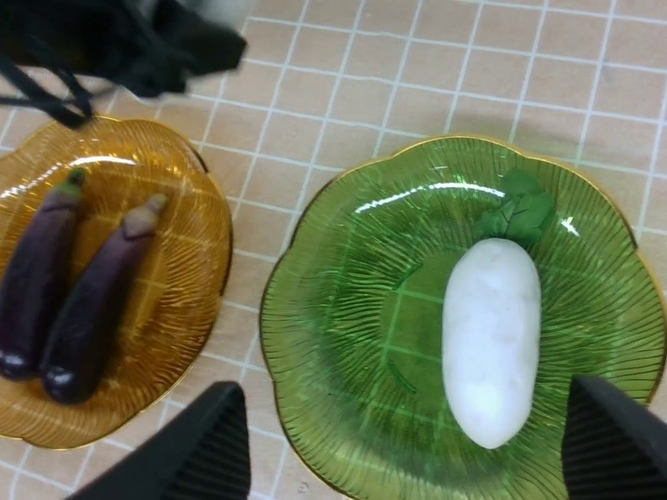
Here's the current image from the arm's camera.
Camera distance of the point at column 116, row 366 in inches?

Estimated at 19.0in.

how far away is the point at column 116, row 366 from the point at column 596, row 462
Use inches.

Straight line: 17.2in.

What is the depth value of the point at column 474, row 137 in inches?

About 16.5in.

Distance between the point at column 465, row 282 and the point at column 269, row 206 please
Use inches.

Close to 7.0in.

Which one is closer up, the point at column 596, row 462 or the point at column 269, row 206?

the point at column 596, row 462

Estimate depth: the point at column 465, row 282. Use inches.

15.1in or so.

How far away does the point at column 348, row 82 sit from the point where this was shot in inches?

19.9in or so.

